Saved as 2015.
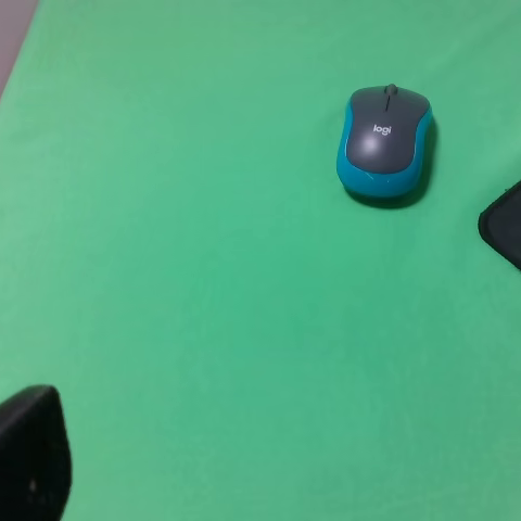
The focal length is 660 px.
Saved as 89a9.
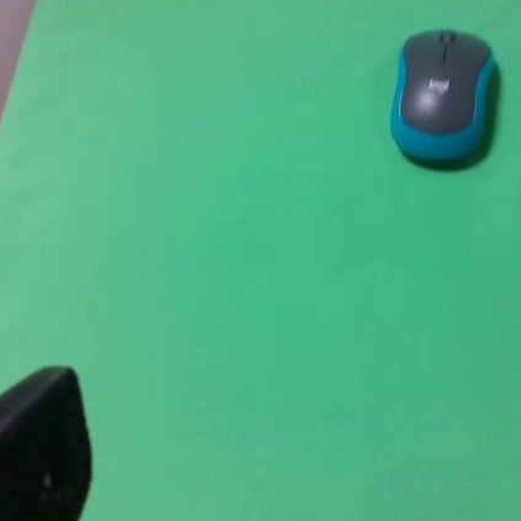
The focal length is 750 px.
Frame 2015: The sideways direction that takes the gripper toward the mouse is right.
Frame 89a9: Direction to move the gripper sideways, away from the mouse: left.
